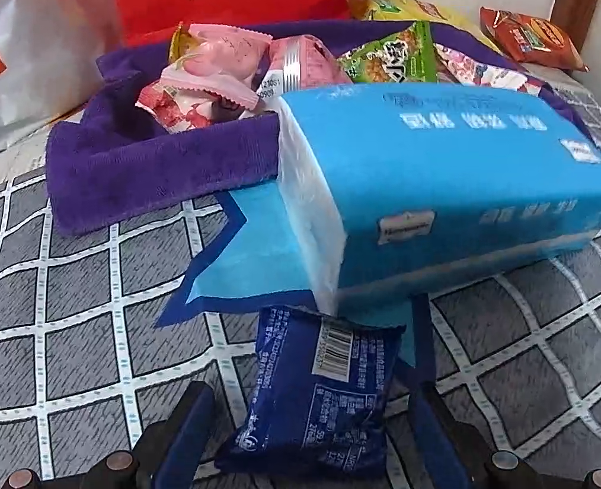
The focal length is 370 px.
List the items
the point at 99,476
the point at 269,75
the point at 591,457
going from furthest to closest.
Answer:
the point at 269,75
the point at 591,457
the point at 99,476

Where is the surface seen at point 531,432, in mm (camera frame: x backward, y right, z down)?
(-103, 87, 68)

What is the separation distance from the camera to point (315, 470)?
3.73 inches

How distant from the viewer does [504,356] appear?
0.413 feet

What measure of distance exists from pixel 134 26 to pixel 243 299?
0.985 ft

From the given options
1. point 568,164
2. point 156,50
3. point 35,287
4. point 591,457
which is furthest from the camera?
point 156,50

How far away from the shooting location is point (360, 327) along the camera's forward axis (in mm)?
128

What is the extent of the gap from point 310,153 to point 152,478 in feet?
0.34

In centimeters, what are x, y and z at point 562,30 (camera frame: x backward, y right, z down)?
(-42.6, 43.7, -39.2)

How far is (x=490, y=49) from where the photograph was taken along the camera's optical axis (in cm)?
28.6

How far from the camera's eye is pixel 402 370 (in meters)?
0.12

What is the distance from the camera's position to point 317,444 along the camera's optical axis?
94 mm

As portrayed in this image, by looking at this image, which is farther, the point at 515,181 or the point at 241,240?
the point at 241,240

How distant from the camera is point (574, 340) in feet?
0.42

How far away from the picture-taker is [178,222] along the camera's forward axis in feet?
0.56

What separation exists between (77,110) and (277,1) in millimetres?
216

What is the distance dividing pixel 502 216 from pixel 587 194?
0.171 ft

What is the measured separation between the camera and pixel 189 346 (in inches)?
5.15

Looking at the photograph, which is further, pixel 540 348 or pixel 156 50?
pixel 156 50

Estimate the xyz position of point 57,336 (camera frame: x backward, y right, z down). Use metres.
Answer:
(-0.132, -0.109, 0.037)

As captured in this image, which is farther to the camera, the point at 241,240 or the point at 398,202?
the point at 241,240

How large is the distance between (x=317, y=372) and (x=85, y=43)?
354 mm

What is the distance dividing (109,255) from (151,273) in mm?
29
